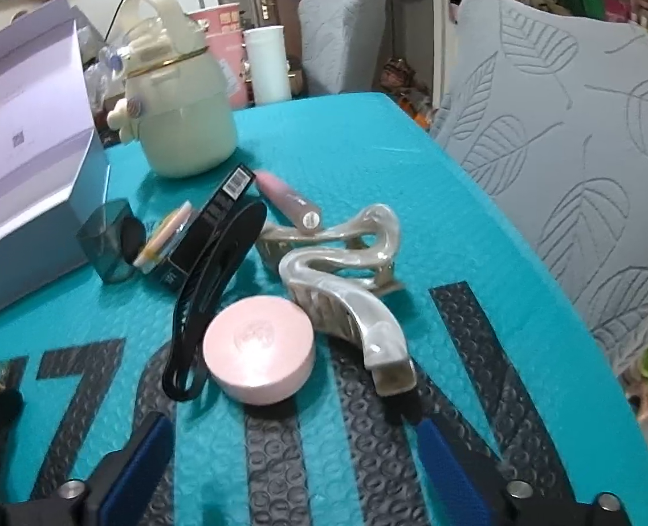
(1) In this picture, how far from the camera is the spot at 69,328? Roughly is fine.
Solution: approx. 18 cm
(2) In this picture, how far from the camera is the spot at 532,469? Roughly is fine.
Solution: approx. 11 cm
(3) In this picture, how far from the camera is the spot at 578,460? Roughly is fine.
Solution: approx. 10 cm
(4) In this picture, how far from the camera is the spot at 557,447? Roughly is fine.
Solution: approx. 11 cm
